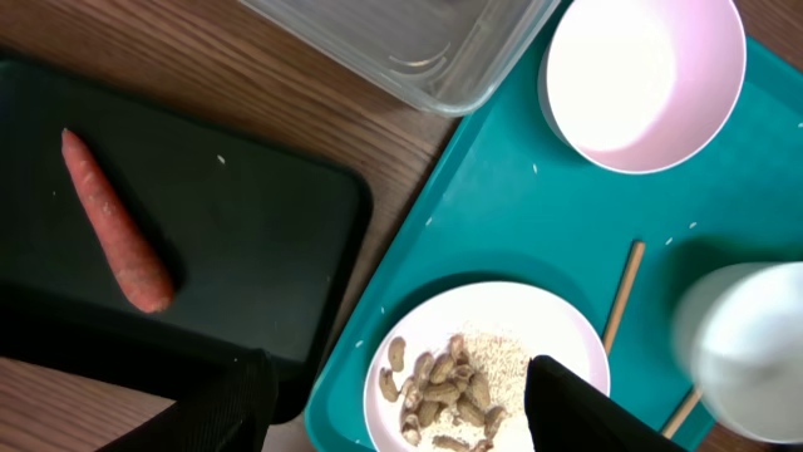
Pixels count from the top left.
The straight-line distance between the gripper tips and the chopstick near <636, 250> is 27.3 cm.
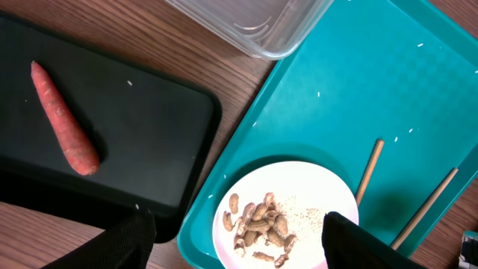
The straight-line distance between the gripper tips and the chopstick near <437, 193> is 36.1 cm.
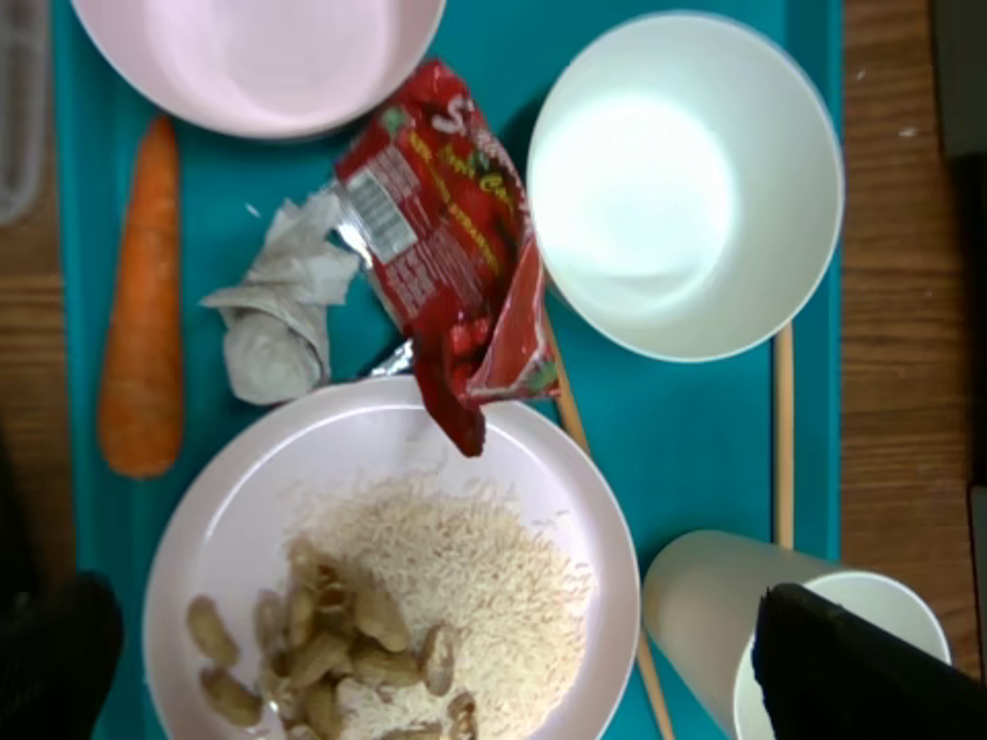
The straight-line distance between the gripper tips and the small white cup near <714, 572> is 18.7 cm.
